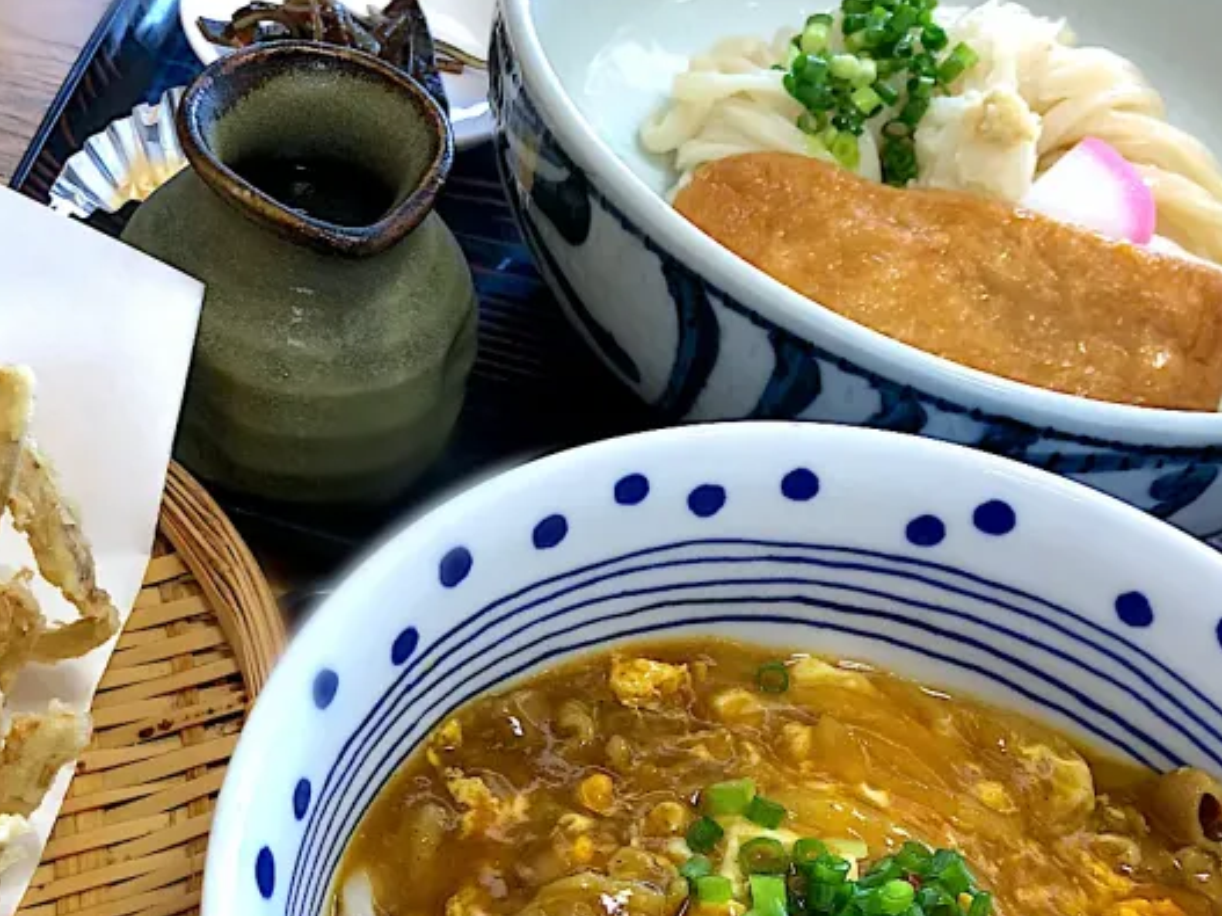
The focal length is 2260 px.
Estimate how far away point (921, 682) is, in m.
0.389
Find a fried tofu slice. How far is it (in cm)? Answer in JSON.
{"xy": [979, 279], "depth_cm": 44.5}
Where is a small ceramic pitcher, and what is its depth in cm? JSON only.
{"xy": [314, 274], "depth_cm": 41.7}
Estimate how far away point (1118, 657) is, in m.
0.371
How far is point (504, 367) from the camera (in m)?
0.482
